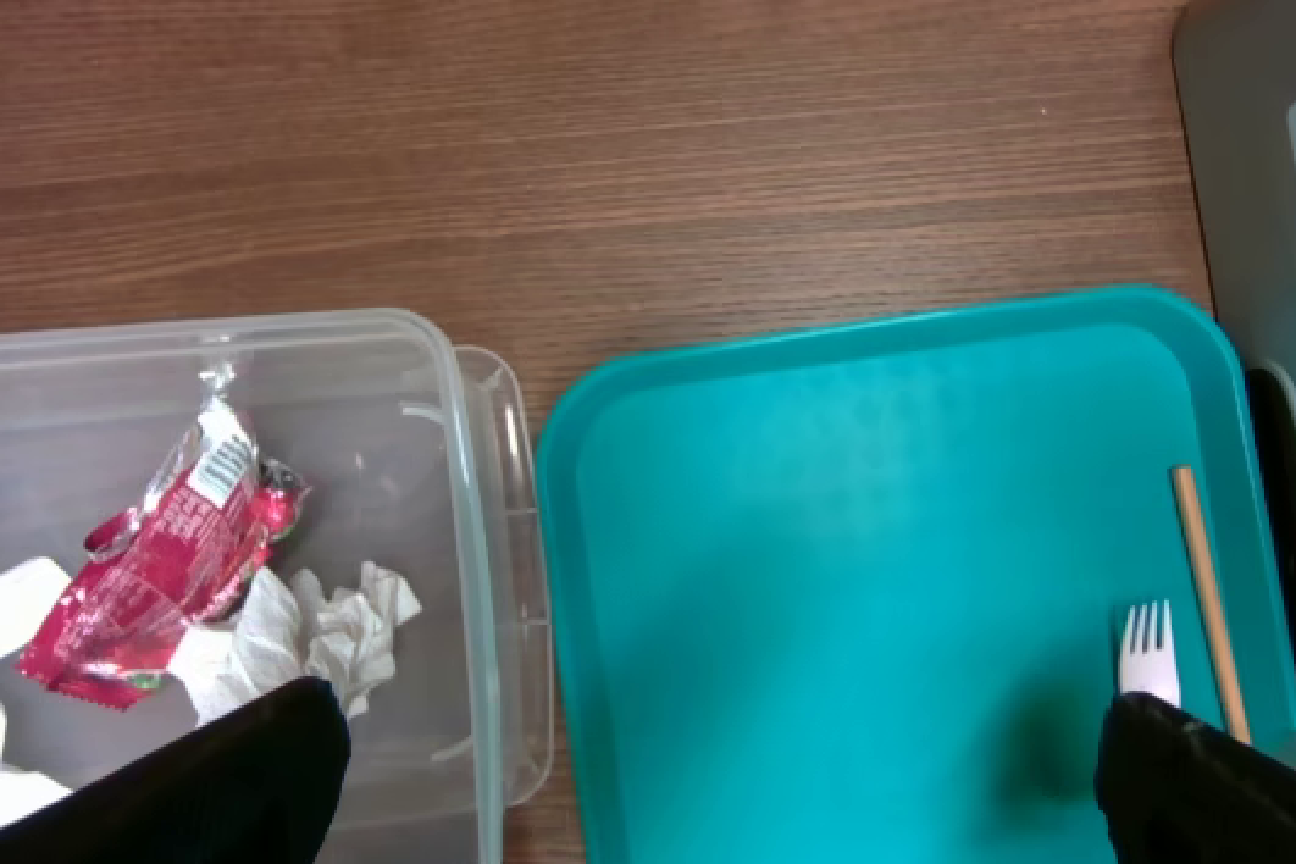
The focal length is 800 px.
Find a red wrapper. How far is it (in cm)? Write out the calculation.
Location: (176, 552)
Edge pixels: (57, 690), (260, 462)
Apparent size = √((260 − 57)² + (690 − 462)²) = 305 px
Real size ≈ 11.8 cm
Distance from the camera = focal length × real size / apparent size = 800 × 11.8 / 305 = 31.0 cm
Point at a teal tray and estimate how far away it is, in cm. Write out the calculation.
Location: (860, 511)
Edge pixels: (561, 658), (1271, 559)
Apparent size = √((1271 − 561)² + (658 − 559)²) = 717 px
Real size ≈ 30.3 cm
Distance from the camera = focal length × real size / apparent size = 800 × 30.3 / 717 = 33.8 cm
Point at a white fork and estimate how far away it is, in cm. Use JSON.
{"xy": [1148, 657], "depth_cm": 33.6}
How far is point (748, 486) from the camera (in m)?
0.341
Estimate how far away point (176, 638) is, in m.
0.296
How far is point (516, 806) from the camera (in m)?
0.333
